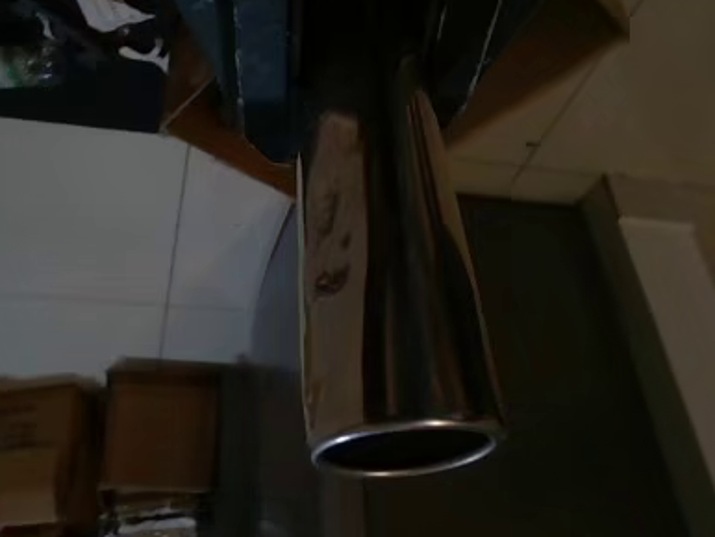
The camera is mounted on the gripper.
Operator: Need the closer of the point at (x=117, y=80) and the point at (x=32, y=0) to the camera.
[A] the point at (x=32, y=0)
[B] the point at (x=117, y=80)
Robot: [A]
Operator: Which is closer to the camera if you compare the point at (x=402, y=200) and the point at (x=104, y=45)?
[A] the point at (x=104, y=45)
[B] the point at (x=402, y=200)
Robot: [B]
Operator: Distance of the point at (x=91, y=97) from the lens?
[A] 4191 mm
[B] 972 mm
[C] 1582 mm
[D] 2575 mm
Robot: [B]
